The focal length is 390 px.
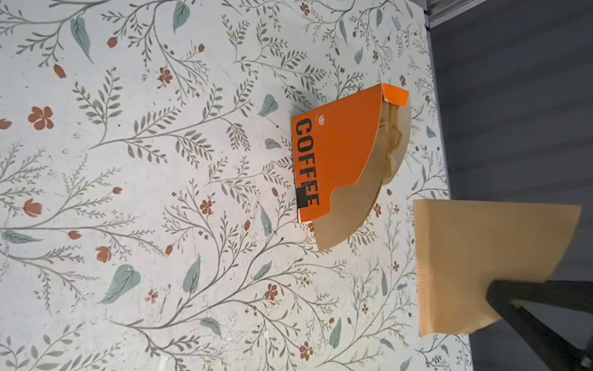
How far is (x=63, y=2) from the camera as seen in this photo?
0.292 meters

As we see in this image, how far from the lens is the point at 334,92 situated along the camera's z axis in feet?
1.659

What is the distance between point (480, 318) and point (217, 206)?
22.9 centimetres

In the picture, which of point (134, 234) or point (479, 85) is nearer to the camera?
point (134, 234)

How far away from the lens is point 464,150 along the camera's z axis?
0.749 metres

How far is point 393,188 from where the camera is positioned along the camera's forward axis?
0.567 m

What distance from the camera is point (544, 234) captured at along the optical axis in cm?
26.5

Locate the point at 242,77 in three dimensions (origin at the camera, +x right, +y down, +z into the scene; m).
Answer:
(-0.057, -0.103, 0.404)

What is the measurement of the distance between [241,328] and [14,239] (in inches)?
7.79

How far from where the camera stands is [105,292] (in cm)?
28.0

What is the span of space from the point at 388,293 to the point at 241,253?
243mm

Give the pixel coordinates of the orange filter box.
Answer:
(341, 149)

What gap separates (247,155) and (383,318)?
0.276m

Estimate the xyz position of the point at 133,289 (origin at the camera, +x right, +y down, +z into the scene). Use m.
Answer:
(-0.129, 0.077, 0.294)

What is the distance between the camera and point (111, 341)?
0.907ft

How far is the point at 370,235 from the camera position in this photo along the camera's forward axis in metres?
0.513

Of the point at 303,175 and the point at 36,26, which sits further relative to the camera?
the point at 303,175

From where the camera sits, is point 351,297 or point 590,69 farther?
point 590,69
